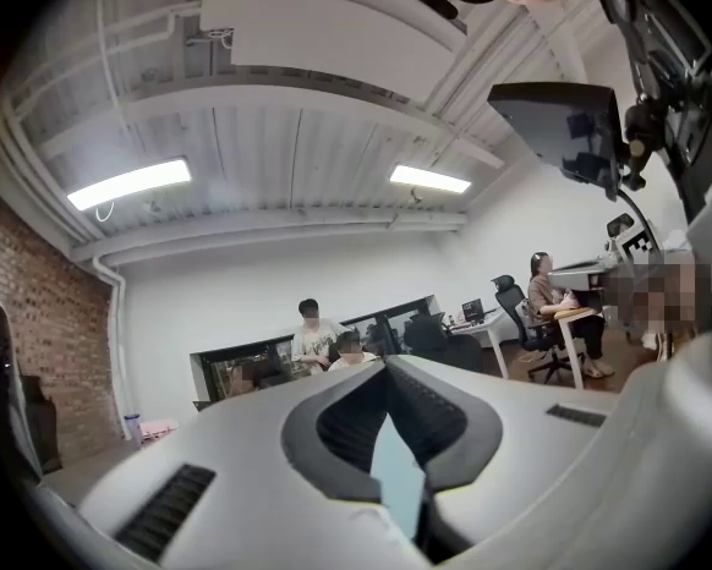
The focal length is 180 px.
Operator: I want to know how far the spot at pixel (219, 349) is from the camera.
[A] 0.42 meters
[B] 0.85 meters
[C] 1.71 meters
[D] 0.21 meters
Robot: C
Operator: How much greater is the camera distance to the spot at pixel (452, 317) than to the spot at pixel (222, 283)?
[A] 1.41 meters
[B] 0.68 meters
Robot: B
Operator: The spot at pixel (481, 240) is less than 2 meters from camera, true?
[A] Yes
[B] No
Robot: B
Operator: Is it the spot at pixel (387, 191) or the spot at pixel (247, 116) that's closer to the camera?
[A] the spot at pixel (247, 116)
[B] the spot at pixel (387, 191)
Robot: A
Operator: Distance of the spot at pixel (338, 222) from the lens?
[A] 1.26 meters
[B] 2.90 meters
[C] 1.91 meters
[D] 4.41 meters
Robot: C
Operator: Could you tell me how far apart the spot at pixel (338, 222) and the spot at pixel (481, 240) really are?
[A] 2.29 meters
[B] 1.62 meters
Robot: A
